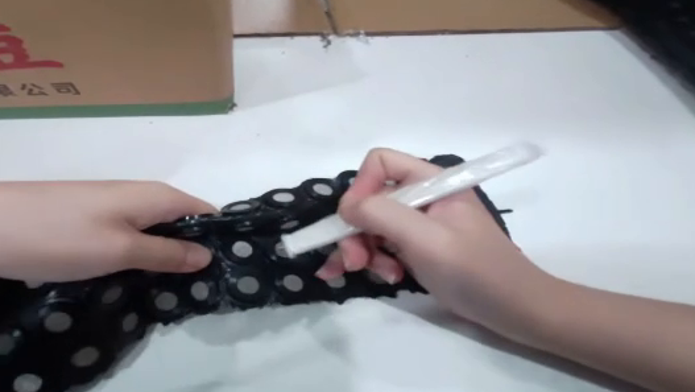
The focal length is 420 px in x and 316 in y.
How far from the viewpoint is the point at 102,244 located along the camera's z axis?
0.452 ft

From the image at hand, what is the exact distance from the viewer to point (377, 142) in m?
0.29

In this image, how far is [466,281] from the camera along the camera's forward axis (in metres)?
0.17

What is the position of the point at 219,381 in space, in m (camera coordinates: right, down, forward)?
(-0.057, 0.107, 0.189)

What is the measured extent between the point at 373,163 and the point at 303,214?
0.05 m

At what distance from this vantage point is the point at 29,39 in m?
0.21

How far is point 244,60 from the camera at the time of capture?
0.33 m

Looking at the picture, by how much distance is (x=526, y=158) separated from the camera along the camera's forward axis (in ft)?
0.59

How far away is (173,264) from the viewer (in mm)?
176

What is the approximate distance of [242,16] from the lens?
1.206 feet

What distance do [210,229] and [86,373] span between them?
90mm

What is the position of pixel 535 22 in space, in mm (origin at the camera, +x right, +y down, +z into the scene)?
(180, -226, 416)

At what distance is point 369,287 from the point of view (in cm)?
22.1

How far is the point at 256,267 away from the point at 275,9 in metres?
0.34

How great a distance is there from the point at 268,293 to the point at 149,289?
2.22 inches

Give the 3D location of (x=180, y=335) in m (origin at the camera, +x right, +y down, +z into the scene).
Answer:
(-0.079, 0.087, 0.197)
